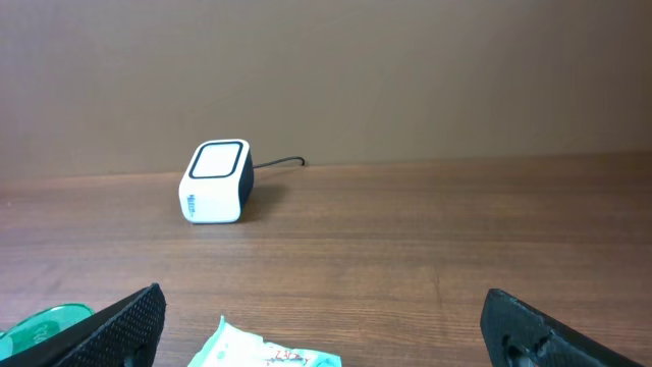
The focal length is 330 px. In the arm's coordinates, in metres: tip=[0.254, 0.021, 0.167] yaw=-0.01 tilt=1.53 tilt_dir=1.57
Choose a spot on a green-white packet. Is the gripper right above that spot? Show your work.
Green-white packet: at (234, 348)
Spot straight below the gripper: below the image
Offset right in the image ≈ -0.083 m
Offset up in the image ≈ 0.101 m
Image right, in the arm's axes = (cos(yaw), sin(yaw)) = (cos(-0.01), sin(-0.01)) = (1.000, -0.010)
Image up, in the arm's axes = (-sin(yaw), cos(yaw)) = (0.010, 1.000)
Move = offset right · image right + offset up · image up = -0.083 · (1.000, -0.010) + 0.101 · (0.010, 1.000) = (-0.082, 0.102) m
Target = tip + move = (0.254, 0.021) + (-0.082, 0.102) = (0.172, 0.123) m
Distance to move = √((-0.082)² + 0.102²) = 0.131 m
Lined up (within 0.02 m)? 0.131 ≥ 0.02, so no
